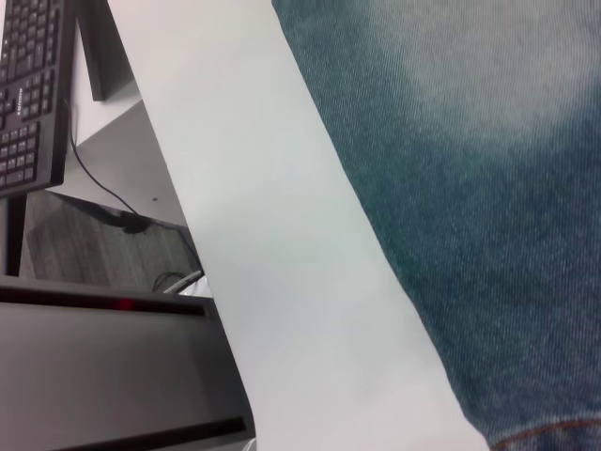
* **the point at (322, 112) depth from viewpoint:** 261 mm
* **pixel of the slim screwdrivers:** Slim screwdrivers not found
